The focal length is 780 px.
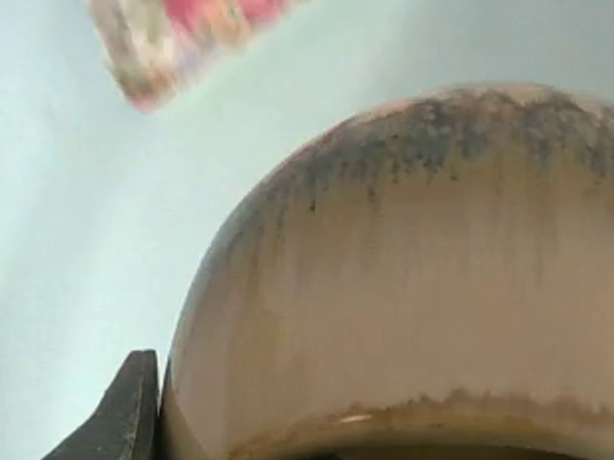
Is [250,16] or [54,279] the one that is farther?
[54,279]

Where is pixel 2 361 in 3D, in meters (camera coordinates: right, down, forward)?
(-0.183, 0.079, 0.447)

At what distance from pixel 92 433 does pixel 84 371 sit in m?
0.333

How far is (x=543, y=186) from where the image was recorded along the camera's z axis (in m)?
0.096

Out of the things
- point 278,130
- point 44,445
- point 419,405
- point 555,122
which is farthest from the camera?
point 44,445

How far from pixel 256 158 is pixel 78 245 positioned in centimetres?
12.2

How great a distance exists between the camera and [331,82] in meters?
0.351

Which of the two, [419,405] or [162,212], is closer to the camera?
[419,405]

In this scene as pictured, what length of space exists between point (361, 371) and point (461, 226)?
0.069 ft

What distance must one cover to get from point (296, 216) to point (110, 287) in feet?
1.049

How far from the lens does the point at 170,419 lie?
0.344ft

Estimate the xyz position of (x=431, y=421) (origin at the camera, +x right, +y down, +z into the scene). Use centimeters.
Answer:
(1.3, 2.0, 8.3)

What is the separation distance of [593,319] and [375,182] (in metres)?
0.032

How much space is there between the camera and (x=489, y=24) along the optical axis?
0.319 meters

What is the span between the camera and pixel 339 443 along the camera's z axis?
0.087 m

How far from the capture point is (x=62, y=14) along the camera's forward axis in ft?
1.420

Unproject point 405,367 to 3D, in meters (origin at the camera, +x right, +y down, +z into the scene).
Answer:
(0.011, 0.015, 0.086)

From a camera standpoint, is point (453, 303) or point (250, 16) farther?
point (250, 16)

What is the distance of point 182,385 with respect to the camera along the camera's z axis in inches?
4.14

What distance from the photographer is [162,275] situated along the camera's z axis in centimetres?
39.0

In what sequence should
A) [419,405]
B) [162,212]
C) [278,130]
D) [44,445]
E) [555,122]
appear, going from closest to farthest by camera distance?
[419,405] < [555,122] < [278,130] < [162,212] < [44,445]

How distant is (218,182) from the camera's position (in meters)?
0.377
